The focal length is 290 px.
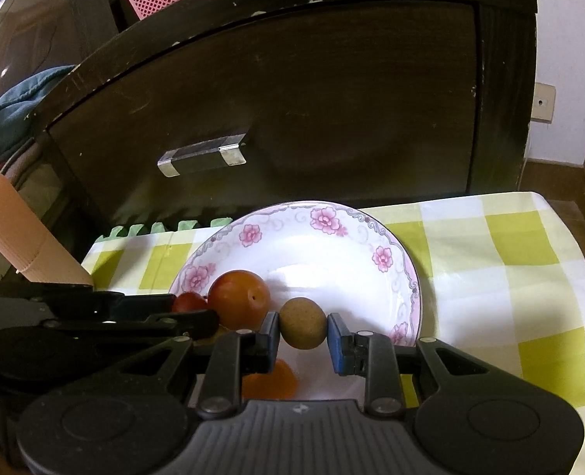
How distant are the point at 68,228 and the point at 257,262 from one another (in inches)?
12.88

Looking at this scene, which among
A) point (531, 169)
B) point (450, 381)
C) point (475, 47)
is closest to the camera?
point (450, 381)

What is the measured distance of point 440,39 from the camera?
13.6 centimetres

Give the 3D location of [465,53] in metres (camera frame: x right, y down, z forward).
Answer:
(0.112, -0.124, 0.136)

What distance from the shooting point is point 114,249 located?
1.083 feet

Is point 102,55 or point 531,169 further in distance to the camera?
point 531,169

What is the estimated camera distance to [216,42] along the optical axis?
0.170 m

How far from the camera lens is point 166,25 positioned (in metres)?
0.159

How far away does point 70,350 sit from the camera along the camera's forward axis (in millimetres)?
77

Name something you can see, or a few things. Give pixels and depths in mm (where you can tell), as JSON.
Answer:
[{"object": "round brown fruit", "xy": [301, 321], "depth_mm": 134}, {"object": "clear handle", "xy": [201, 157]}, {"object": "ribbed beige cylinder", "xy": [29, 250]}, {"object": "orange fruit", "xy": [270, 380]}, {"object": "cloth", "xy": [512, 277], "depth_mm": 163}, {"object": "larger red-orange fruit", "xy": [239, 298], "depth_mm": 182}]

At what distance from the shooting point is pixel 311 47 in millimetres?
164

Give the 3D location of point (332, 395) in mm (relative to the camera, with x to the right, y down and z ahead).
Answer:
(24, 93, 152)

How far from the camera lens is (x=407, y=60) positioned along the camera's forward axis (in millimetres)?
155

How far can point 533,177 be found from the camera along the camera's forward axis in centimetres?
53.3

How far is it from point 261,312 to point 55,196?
37.7 cm

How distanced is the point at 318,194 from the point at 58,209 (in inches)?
14.88

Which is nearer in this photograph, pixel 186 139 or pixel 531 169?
pixel 186 139

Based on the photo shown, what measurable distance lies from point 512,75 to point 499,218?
118 millimetres
